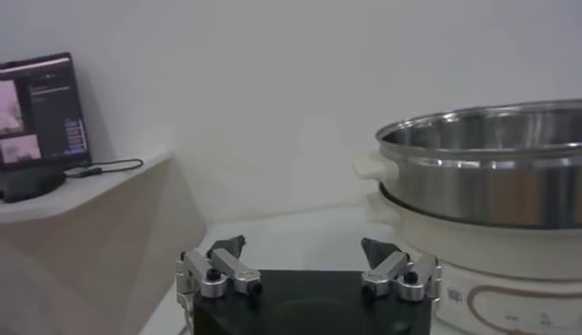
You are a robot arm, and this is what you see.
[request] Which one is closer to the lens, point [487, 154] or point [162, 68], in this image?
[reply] point [487, 154]
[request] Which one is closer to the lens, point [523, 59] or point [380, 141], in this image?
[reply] point [380, 141]
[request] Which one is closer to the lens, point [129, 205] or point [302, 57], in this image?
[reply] point [302, 57]
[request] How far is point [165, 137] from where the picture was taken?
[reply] 28.9 in
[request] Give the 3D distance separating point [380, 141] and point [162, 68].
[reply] 21.9 in
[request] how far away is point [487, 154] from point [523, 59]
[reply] 20.7 in
